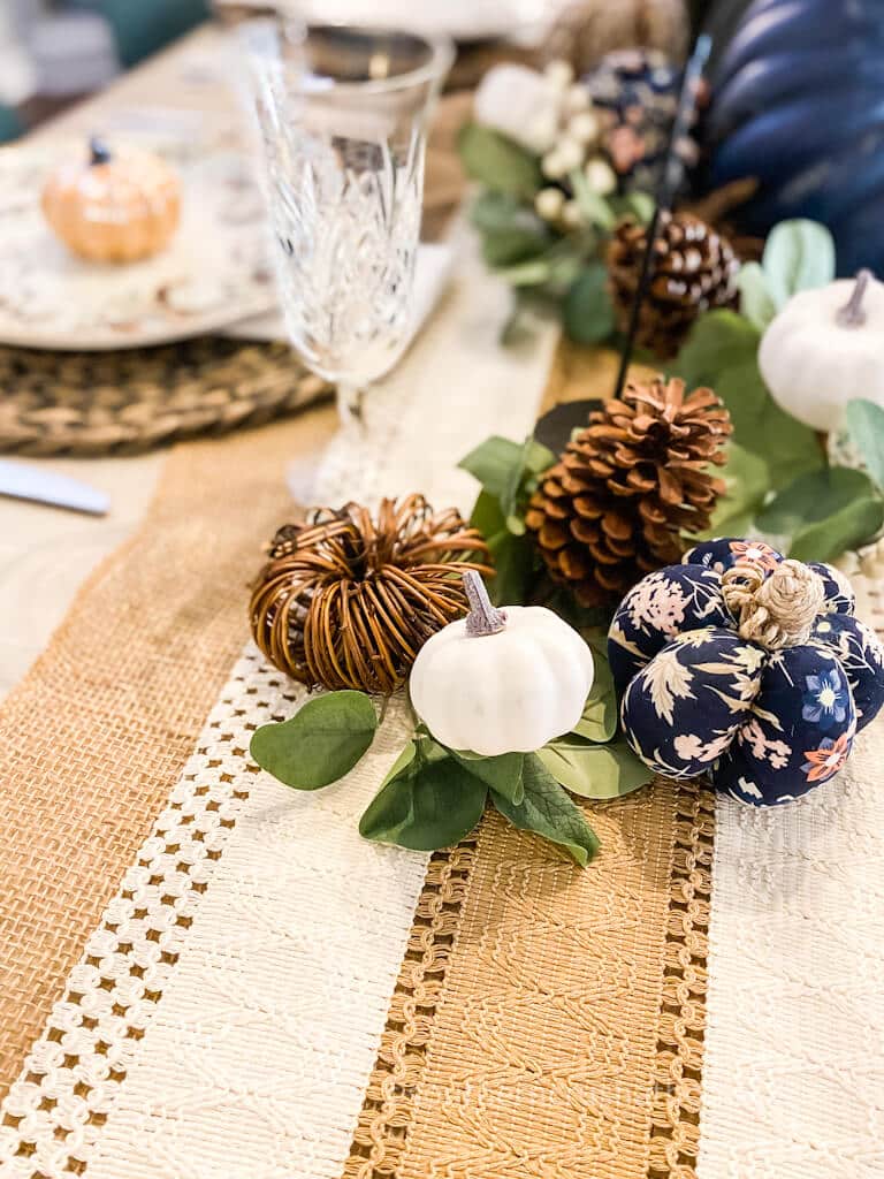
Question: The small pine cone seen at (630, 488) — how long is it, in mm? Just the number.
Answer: 98

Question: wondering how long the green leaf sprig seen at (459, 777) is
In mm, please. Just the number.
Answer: 146

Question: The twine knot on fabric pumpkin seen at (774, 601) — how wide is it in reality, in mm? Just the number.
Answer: 36

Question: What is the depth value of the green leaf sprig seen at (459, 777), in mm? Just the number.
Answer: 546

